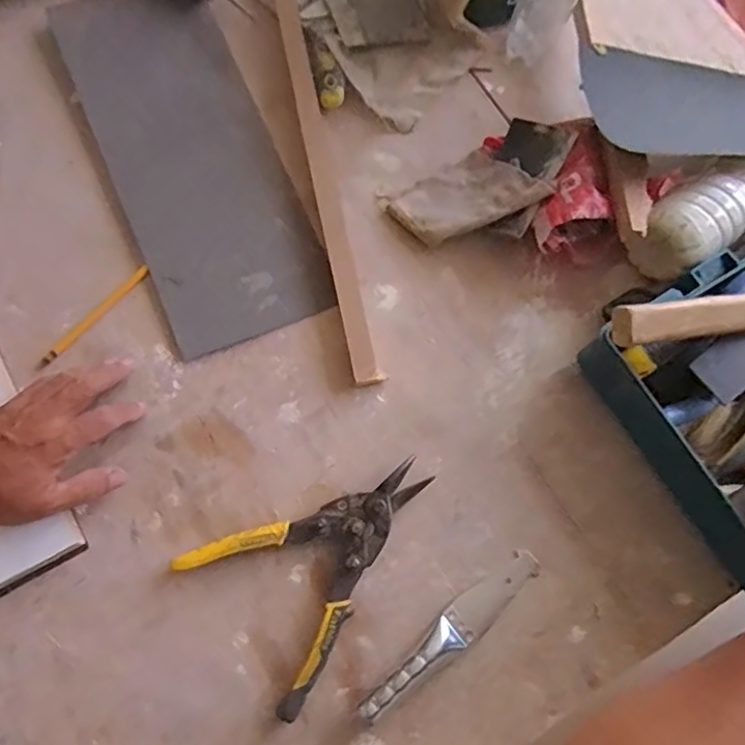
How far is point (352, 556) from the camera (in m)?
0.501
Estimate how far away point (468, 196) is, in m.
0.557
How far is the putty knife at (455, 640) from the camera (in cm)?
49.8
